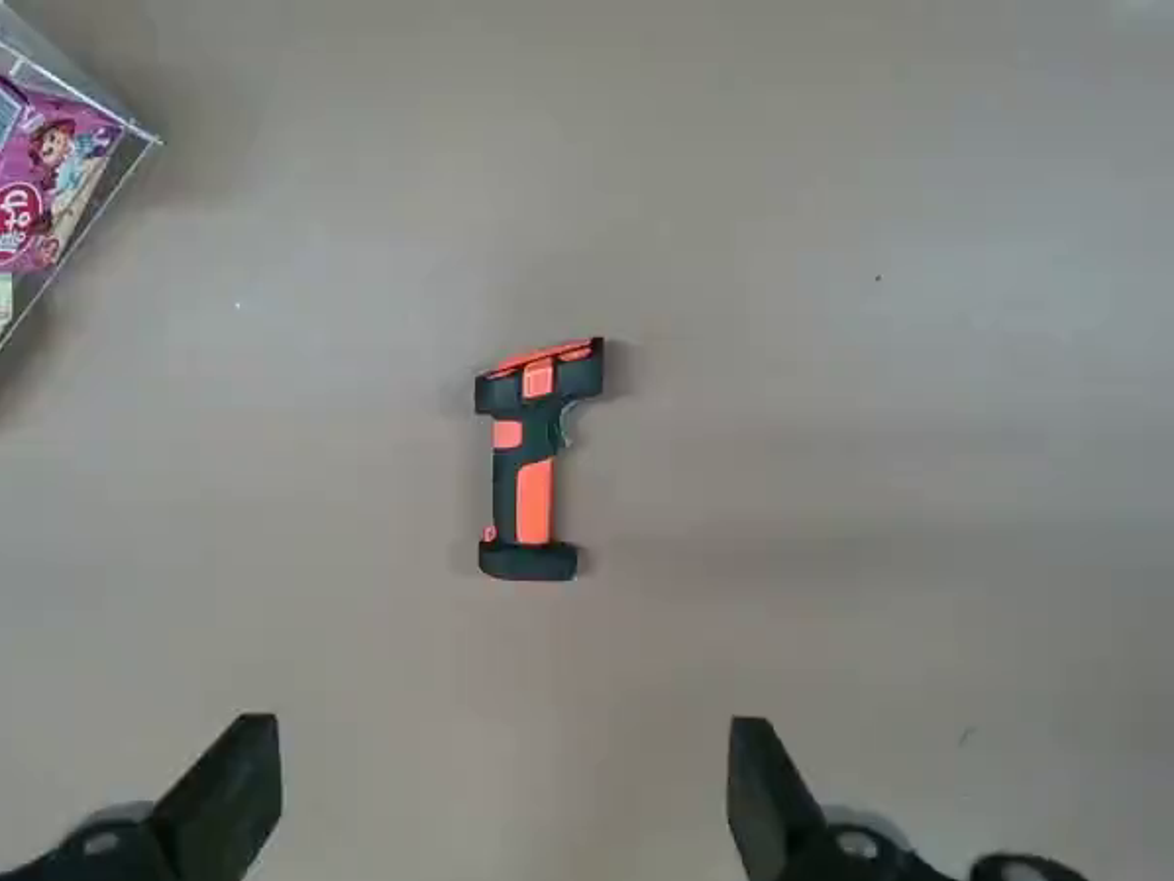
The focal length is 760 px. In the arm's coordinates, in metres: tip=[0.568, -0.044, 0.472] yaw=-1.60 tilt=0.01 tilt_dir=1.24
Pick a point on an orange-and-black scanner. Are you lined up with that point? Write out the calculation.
Orange-and-black scanner: pixel (527, 391)
Spot straight below the gripper: (552, 477)
Offset right in the image ≈ -0.018 m
Offset up in the image ≈ 0.066 m
Image right, in the arm's axes = (cos(yaw), sin(yaw)) = (cos(-1.60), sin(-1.60)) = (-0.029, -1.000)
Image up, in the arm's axes = (-sin(yaw), cos(yaw)) = (1.000, -0.029)
Move = offset right × image right + offset up × image up = -0.018 × (-0.029, -1.000) + 0.066 × (1.000, -0.029) = (0.067, 0.016) m
Goal = tip + move = (0.568, -0.044) + (0.067, 0.016) = (0.635, -0.028) m
Length of the move = √(0.067² + 0.016²) = 0.069 m
Lined up (within 0.02 m)? 0.069 ≥ 0.02, so no
